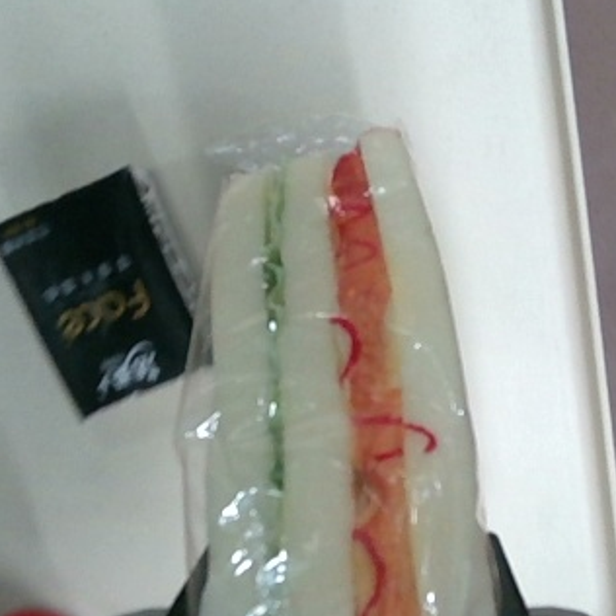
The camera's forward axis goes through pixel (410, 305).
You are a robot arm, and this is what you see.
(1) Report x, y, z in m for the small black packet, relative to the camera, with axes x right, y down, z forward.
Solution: -0.105, 0.003, 0.254
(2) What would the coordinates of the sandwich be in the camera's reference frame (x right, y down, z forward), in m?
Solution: -0.013, 0.027, 0.131
